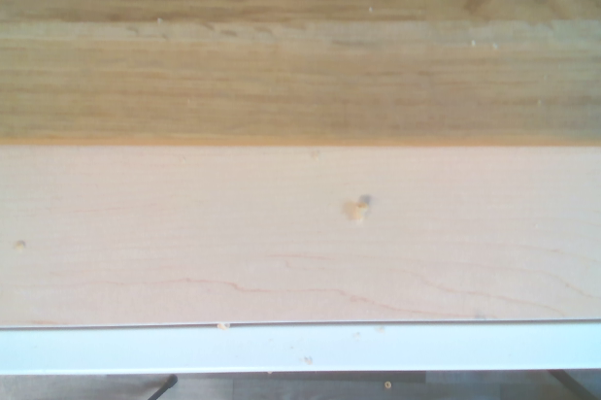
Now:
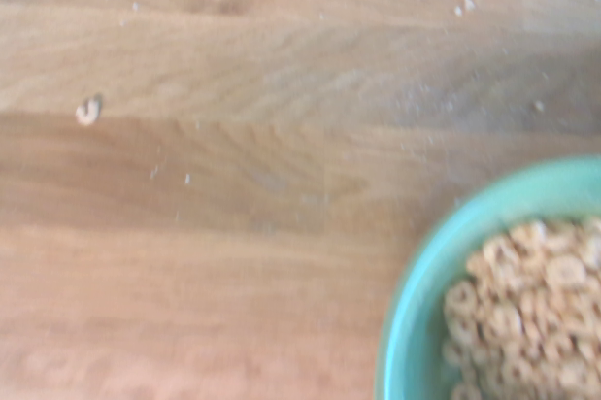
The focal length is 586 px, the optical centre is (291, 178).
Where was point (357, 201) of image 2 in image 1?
out of view
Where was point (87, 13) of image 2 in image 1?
out of view
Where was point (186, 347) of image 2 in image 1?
out of view
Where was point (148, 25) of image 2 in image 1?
out of view
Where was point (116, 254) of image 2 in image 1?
out of view
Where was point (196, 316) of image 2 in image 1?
out of view
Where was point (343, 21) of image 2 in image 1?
out of view
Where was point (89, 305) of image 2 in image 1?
out of view
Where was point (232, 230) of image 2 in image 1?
out of view
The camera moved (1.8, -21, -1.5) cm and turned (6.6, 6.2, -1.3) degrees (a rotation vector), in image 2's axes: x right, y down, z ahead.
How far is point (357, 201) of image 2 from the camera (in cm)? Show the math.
Same point in image 1: out of view, so can't triangulate
Depth ≈ 27.2 cm
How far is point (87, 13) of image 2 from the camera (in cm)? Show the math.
Same point in image 1: out of view, so can't triangulate
Depth ≈ 27.8 cm
